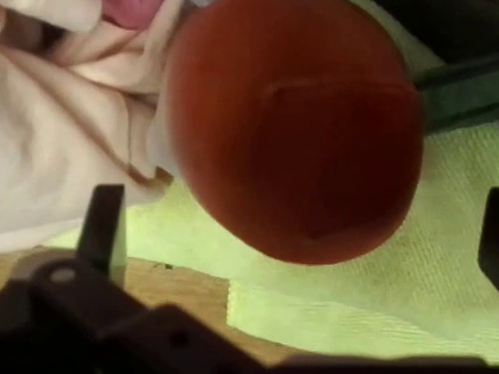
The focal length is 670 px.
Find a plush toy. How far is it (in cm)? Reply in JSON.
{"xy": [296, 124], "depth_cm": 15.8}
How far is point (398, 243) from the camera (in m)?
0.219
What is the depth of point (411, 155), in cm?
16.9
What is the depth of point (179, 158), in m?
0.178
